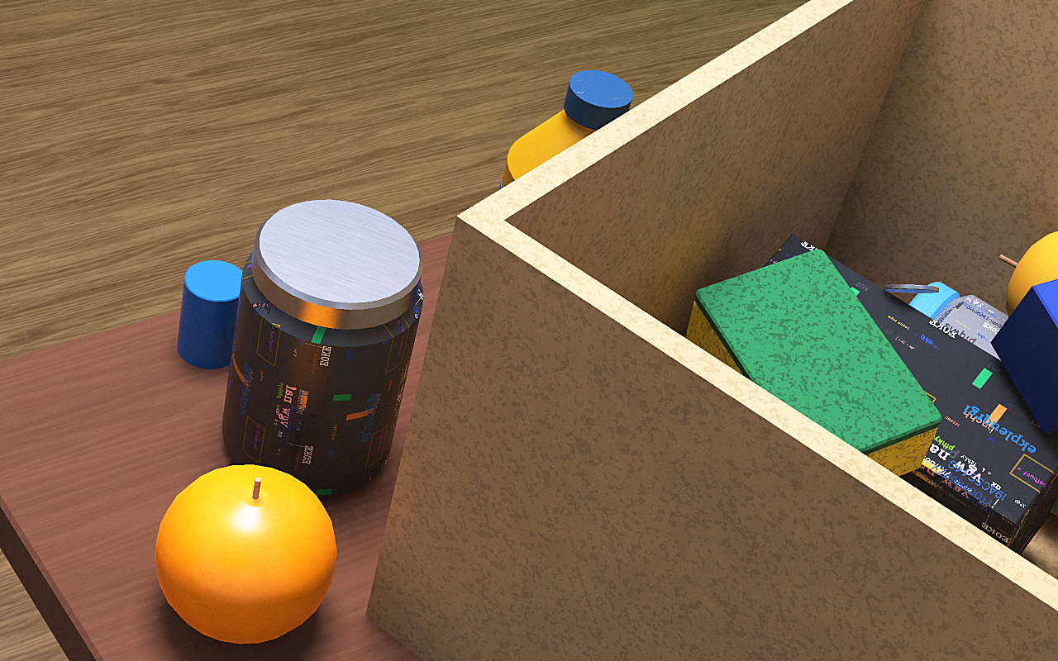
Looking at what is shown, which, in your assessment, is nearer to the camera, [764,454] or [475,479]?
[764,454]

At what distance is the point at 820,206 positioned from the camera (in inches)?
37.82

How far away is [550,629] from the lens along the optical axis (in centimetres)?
70.9

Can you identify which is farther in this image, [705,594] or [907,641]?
[705,594]

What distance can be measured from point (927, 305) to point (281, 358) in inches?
13.31

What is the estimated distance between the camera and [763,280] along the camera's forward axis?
79.0 centimetres

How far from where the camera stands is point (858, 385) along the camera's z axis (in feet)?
2.491

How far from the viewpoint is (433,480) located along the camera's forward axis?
28.09 inches

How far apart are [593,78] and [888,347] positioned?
189mm

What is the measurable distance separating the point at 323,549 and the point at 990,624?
280 mm

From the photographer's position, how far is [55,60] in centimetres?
232.2

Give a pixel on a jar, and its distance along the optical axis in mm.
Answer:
[322,344], 759 mm

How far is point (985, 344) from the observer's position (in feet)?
2.942

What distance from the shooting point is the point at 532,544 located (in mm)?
694

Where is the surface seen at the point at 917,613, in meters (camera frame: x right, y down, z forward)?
(0.126, 0.092, 0.590)

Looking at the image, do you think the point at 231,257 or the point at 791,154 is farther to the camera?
the point at 231,257

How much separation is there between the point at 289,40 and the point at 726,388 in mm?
1950

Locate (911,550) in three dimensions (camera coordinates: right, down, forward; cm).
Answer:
(12.2, 7.0, 58.0)

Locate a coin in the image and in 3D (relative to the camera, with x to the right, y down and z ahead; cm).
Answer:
(911,288), at (17.3, -1.9, 82.3)
